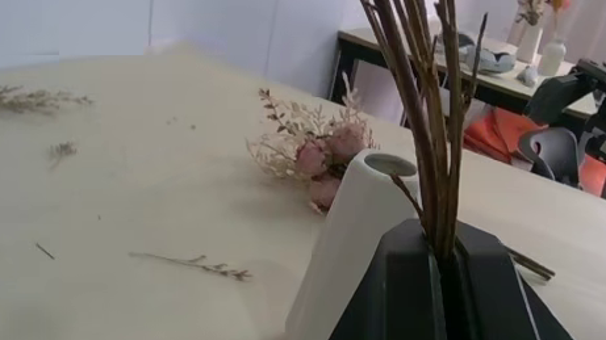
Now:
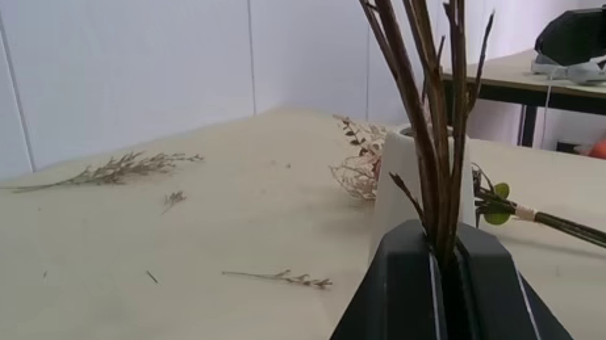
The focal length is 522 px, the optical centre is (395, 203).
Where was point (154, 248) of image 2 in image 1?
[44, 215]
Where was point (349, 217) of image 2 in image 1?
[263, 197]
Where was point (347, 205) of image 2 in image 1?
[260, 182]
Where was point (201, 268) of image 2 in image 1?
[104, 245]
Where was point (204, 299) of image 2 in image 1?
[111, 286]
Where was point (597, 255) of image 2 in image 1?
hidden
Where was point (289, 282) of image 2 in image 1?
[205, 271]
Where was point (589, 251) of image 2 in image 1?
hidden
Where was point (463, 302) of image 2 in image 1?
on the gripper
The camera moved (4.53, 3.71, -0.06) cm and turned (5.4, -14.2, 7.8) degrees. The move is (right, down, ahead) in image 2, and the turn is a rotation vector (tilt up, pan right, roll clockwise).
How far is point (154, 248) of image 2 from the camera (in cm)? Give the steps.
Match in image 1: (44, 215)
Lens distortion: too large to triangulate
Depth by eye: about 42.0 cm
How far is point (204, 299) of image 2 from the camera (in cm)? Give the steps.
Match in image 1: (111, 286)
Lens distortion: small
With the camera's turn undone = (111, 286) rotated by (-5.4, 14.2, -7.8) degrees = (273, 354)
Shift in x = 273 - 204 = 69 px
Pixels from centre = 273 - 395 = -122 px
Depth = (focal length * move right - pixels from centre * move ahead) / shift = (522 * 4.53 - (-122) * (-0.06)) / 69 = (2364.66 - 7.32) / 69 = 2357.34 / 69 = 34.2 cm
